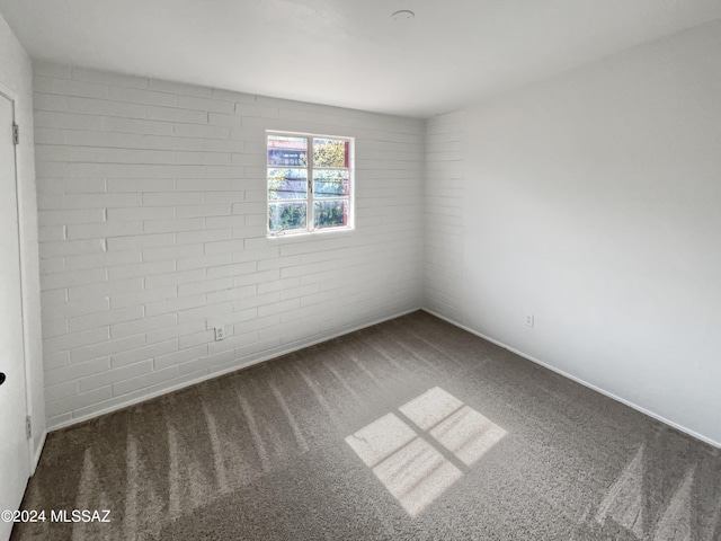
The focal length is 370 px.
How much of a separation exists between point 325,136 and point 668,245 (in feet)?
9.77

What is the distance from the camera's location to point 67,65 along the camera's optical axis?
7.79ft

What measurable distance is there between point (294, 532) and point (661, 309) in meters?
2.76

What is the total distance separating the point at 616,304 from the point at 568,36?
193 cm

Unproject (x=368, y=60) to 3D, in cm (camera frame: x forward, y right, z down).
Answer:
(242, 6, -139)

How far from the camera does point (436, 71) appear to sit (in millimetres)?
2697

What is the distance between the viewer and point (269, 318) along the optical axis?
11.6ft

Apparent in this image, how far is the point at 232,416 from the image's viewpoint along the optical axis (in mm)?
2695

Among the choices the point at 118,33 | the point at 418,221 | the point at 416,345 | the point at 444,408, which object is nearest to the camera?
the point at 118,33

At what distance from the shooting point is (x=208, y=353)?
3.20 meters

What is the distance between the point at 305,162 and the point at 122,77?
1609 millimetres

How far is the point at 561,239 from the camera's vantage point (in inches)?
124

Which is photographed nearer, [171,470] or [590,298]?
[171,470]

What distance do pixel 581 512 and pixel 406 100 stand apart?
3.37 metres

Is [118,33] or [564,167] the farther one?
[564,167]

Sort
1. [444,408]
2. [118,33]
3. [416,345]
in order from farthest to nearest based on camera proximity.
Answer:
[416,345] → [444,408] → [118,33]

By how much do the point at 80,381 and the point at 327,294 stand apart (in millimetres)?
2167

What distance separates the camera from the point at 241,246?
3.25m

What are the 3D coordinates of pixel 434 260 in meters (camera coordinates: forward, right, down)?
(4.59, 0.92, -0.12)

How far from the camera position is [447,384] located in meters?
3.12

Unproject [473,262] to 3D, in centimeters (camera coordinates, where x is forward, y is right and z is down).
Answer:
(405, 125, -9)

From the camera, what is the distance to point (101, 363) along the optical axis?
8.82ft

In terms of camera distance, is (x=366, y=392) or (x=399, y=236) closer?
(x=366, y=392)
